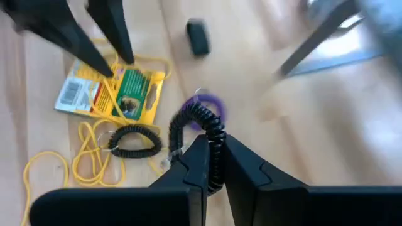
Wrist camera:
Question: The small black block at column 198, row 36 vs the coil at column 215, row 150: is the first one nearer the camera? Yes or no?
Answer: No.

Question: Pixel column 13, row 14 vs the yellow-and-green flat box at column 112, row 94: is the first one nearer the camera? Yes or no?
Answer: Yes.

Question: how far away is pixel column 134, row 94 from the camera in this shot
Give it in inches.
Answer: 9.5 inches.

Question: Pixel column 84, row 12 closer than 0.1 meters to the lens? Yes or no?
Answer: No.

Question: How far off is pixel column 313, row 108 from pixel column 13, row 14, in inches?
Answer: 12.3 inches.

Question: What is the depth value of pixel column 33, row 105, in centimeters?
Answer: 23.8 centimeters.

